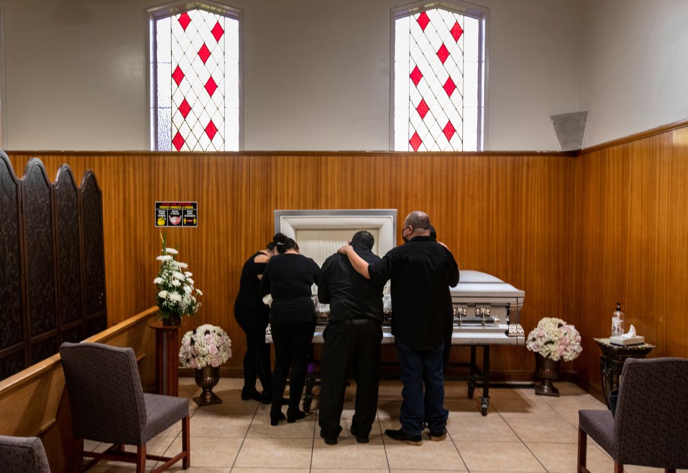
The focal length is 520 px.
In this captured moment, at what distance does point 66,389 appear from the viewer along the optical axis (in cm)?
292

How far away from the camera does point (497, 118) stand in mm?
5062

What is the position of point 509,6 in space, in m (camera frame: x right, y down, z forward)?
(1.62, -2.24, 5.05)

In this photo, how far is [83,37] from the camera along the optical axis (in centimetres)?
505

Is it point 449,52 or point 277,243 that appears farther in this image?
point 449,52

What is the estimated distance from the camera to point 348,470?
10.3 ft

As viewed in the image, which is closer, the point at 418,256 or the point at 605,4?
the point at 418,256

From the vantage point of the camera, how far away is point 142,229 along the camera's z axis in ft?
16.4

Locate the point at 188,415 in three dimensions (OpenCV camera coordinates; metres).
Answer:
(-0.95, 1.10, 3.17)

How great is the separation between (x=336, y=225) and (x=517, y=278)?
6.10 feet

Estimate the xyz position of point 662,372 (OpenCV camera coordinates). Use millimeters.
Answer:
(1488, 634, 2420)

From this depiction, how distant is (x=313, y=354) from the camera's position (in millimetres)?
5062

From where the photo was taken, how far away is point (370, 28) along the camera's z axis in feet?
16.6

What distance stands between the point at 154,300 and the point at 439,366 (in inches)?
114

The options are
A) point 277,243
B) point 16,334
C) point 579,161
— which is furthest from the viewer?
point 579,161

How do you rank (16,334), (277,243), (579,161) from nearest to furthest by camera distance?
(16,334), (277,243), (579,161)

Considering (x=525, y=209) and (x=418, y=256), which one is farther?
(x=525, y=209)

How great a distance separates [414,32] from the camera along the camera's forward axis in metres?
5.21

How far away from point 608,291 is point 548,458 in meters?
1.73

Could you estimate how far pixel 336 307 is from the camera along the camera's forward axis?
135 inches

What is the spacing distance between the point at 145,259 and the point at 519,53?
4.14 m

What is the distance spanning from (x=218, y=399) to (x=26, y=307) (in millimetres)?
1705

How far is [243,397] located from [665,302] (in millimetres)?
3331
